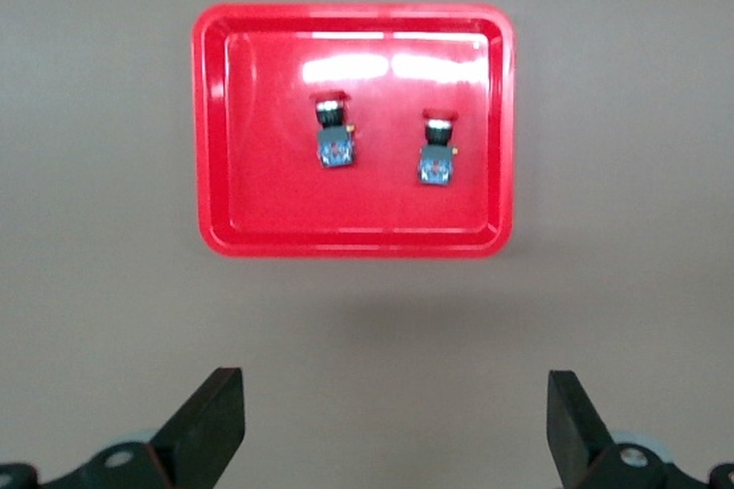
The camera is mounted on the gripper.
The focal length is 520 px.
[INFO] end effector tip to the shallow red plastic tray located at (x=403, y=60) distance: 17.2 in
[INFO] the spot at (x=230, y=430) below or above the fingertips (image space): below
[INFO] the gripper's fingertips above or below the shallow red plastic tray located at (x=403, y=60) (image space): below
